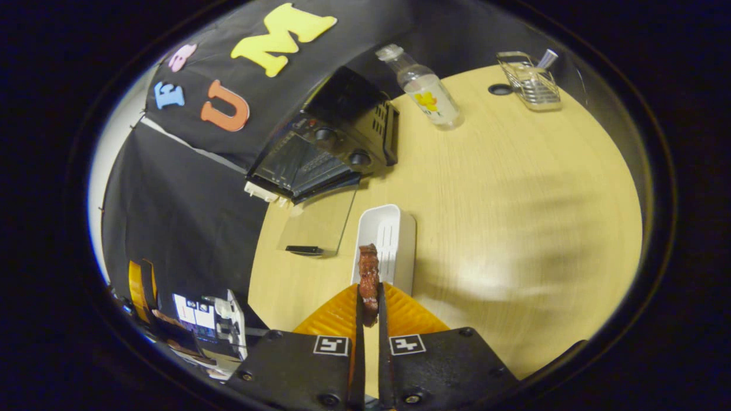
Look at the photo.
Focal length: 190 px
the white tray at (389, 239) vs the table at (518, 219) nearer camera: table
nearer of point (411, 223) and the oven at (327, 148): point (411, 223)
point (419, 251)-to-point (408, 199) depth gap (m): 0.057
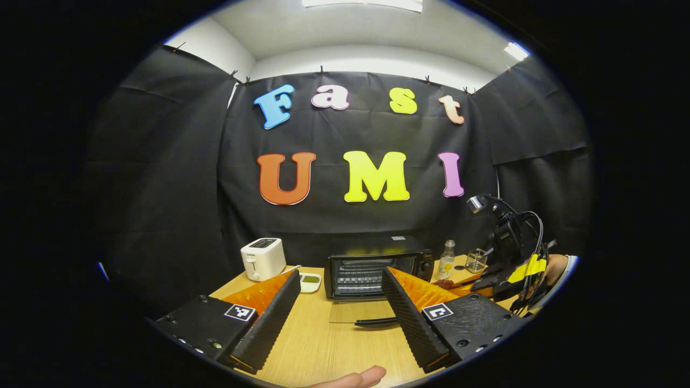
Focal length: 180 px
the small dish at (310, 280) vs the door handle at (374, 321) nearer camera: door handle
nearer of the white toaster at (263, 258) and point (329, 127): white toaster at (263, 258)
point (282, 265)-to-point (443, 104) depth gap (m): 0.201
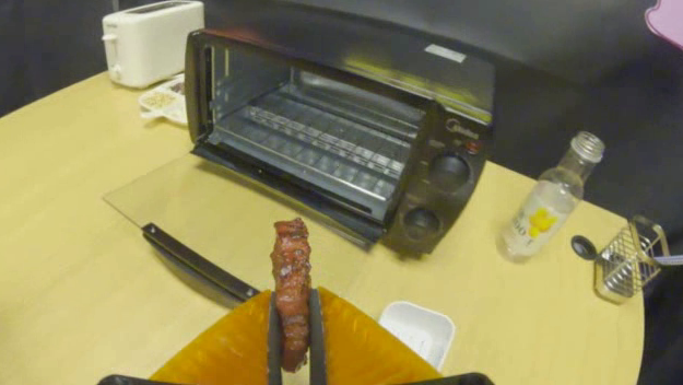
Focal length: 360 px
point (24, 42) vs point (212, 43) nearer camera: point (212, 43)
nearer of the white toaster at (150, 38) and point (36, 280): point (36, 280)
the white tray at (417, 329)-to-black electric oven at (352, 139) depth gap (m): 0.173
